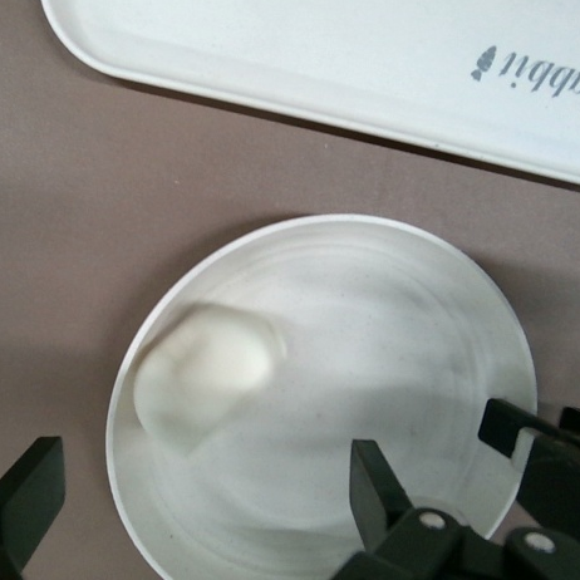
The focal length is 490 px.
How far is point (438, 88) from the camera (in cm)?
21.7
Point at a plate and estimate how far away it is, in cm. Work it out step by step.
Pixel: (402, 335)
Edge pixels: (112, 397), (535, 397)
Span in pixels = 535 - 112 = 423 px
True span ≈ 19.2 cm
Depth = focal length * true span / span in pixels = 490 * 19.2 / 423 = 22.2 cm
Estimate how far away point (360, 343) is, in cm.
23.5
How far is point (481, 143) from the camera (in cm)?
22.4
